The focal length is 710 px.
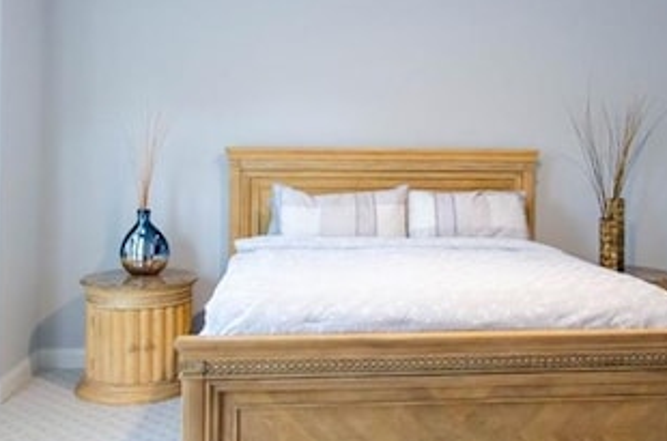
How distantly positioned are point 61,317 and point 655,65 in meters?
4.09

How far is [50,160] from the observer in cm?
438

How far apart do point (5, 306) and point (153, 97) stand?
1425 mm

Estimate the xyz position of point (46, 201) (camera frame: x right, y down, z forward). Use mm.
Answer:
(-1716, -131, 4387)

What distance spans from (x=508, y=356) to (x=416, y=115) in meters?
2.30

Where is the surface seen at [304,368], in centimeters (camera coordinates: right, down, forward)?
(-9, 49, 247)

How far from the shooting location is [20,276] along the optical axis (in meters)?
4.14

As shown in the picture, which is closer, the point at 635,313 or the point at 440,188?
the point at 635,313

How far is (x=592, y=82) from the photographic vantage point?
4513mm

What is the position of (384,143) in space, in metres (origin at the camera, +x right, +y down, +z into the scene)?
(0.32, -0.50, 4.47)

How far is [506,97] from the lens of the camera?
14.8 ft

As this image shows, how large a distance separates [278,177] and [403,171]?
768mm

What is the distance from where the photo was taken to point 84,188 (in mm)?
4421

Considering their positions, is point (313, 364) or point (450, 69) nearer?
point (313, 364)

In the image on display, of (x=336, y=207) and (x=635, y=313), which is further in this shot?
(x=336, y=207)

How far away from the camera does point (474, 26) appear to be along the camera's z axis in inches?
175

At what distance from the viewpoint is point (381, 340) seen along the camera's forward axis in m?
2.45

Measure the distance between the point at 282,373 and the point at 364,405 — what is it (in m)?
0.30

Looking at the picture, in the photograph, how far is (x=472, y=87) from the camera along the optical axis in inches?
177

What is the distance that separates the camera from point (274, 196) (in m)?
4.24

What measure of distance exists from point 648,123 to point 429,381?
2.93 meters
